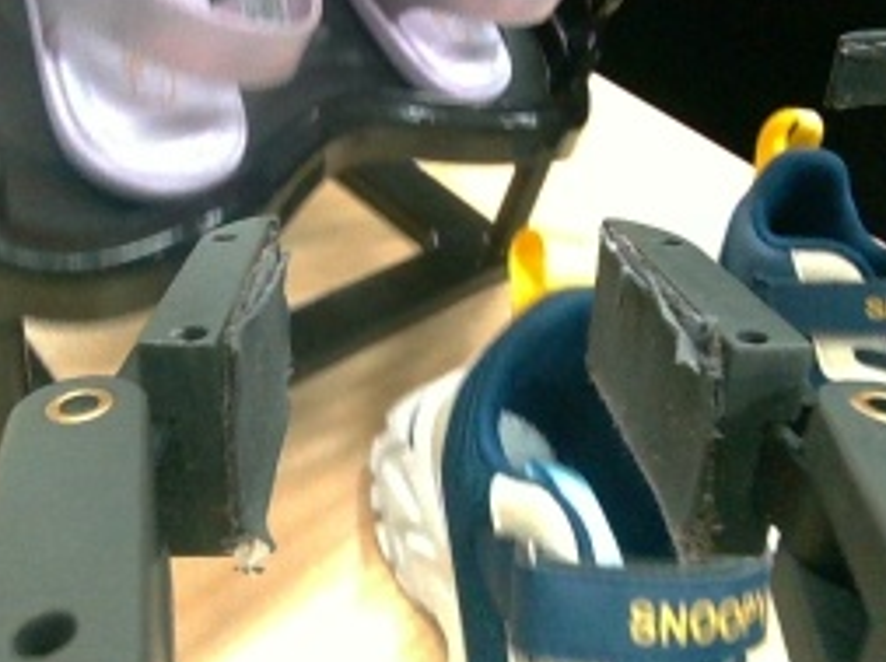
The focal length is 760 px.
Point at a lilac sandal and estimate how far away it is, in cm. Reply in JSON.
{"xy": [152, 50], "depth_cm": 17.4}
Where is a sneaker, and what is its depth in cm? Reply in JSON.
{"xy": [859, 292], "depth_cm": 28.3}
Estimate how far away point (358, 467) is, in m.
0.282
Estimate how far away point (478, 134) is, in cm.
27.8
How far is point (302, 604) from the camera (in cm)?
23.9
